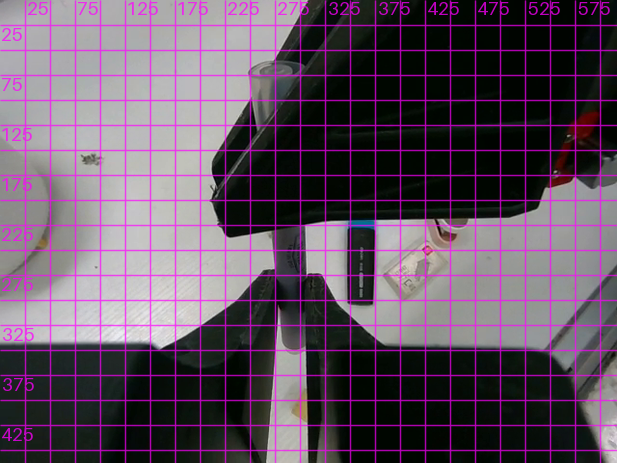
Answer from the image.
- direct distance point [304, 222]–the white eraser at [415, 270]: 275mm
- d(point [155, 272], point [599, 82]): 348mm
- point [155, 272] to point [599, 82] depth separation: 277mm
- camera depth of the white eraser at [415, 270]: 352mm
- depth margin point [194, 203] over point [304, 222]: 280mm
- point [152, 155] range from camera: 394mm
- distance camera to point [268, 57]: 448mm
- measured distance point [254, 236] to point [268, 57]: 228mm
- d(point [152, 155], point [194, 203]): 72mm
